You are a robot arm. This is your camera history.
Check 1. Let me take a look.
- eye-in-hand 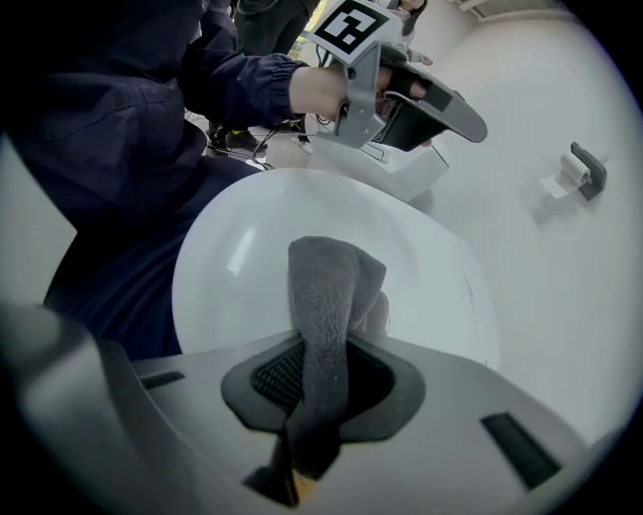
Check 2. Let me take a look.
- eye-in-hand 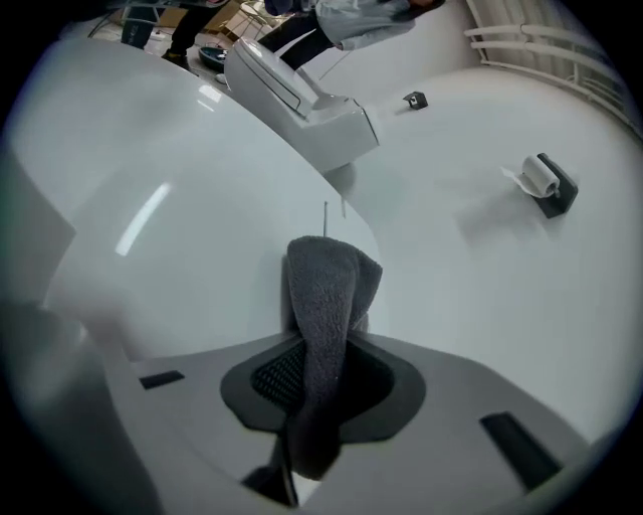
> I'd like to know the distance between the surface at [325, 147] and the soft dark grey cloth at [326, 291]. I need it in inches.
24.3
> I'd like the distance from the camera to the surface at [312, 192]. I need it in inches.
7.2
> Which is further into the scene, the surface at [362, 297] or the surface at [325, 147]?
surface at [325, 147]
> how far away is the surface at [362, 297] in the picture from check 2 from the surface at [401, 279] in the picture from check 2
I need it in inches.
12.6
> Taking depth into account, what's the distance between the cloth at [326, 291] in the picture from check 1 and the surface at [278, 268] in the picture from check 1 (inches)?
2.3
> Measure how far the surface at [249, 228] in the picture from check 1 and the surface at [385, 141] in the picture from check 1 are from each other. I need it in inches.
8.0
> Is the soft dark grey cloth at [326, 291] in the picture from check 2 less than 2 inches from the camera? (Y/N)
N.
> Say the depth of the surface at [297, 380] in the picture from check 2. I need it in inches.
3.1
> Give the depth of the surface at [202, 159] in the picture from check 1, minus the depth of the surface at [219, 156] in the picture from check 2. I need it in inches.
5.5
